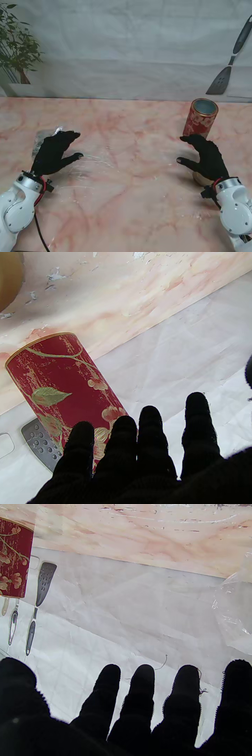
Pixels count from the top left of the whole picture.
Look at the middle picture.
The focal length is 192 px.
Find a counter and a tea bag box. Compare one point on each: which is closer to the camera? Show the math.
Counter: pixel (123, 304), depth ≈ 27.8 cm
Tea bag box: pixel (63, 392), depth ≈ 22.8 cm
Compare the depths: 22.8 < 27.8
Closer to the camera: tea bag box
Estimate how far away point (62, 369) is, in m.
0.23
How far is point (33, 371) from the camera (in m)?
0.23
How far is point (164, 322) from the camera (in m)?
0.56
